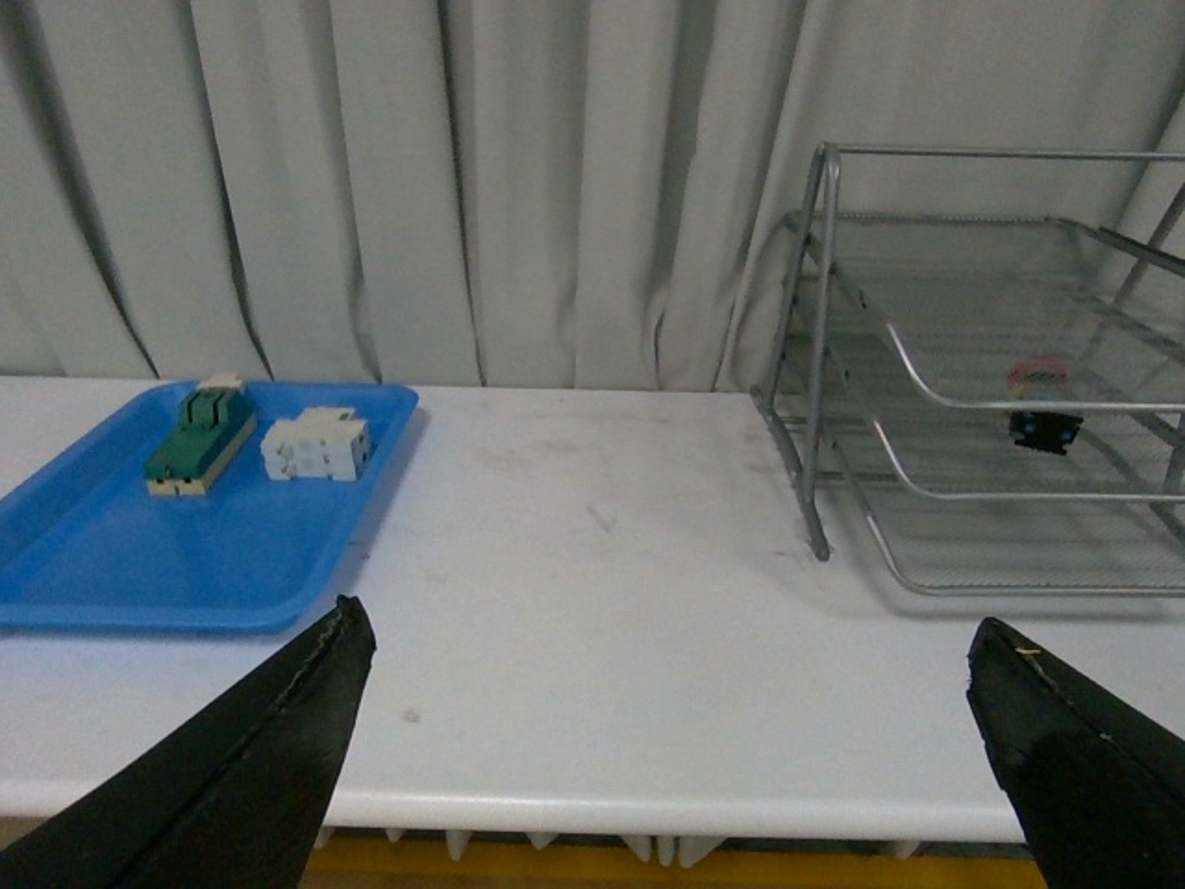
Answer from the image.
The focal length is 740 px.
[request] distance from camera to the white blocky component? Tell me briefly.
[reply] Maybe 58.5 centimetres.
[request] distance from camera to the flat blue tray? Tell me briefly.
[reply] Maybe 57.3 centimetres.
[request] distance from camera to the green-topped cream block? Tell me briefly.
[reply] Maybe 59.8 centimetres.
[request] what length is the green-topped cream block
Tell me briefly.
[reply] around 11.3 centimetres
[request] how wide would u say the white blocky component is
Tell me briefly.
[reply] Around 8.3 centimetres across.
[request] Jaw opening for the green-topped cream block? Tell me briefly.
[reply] Approximately 5.7 centimetres.
